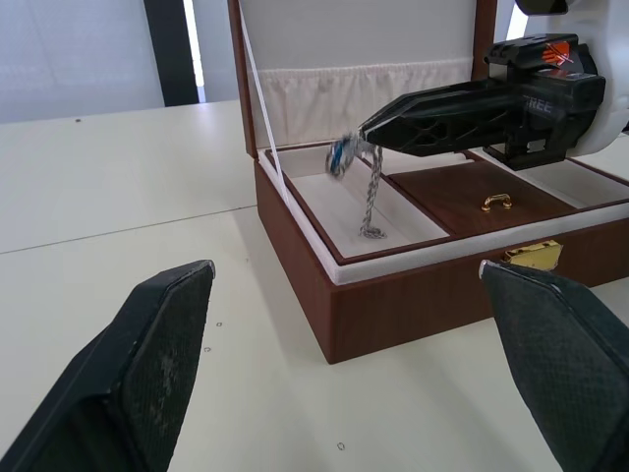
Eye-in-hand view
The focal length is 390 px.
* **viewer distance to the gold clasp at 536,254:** 20.1 centimetres
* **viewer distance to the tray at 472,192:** 23.5 centimetres
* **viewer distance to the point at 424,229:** 21.4 centimetres
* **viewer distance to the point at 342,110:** 33.5 centimetres
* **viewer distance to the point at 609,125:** 17.2 centimetres
